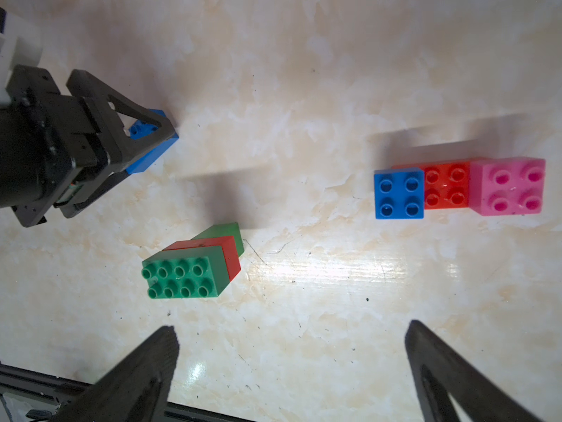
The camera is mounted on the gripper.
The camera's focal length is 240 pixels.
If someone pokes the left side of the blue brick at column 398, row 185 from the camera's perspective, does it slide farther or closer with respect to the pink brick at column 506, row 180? closer
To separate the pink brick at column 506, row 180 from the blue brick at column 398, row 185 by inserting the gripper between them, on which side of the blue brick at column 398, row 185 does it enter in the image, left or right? right
